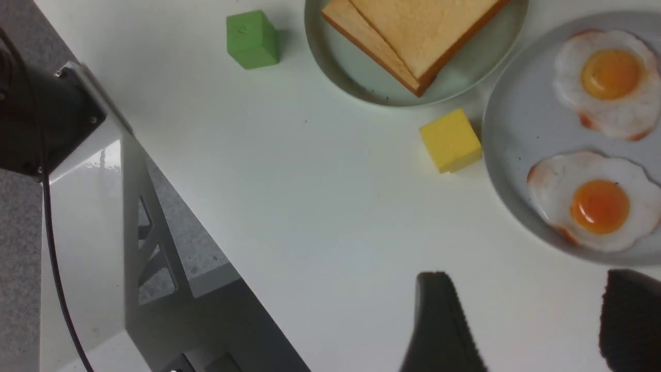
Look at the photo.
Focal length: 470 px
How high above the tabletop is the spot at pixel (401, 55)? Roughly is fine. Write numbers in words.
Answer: two centimetres
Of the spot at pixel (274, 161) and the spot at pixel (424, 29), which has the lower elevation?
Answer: the spot at pixel (274, 161)
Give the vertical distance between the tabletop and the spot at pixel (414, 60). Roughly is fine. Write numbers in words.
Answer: two centimetres
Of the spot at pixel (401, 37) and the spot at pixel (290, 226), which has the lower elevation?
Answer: the spot at pixel (290, 226)
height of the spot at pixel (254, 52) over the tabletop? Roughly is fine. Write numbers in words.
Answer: three centimetres
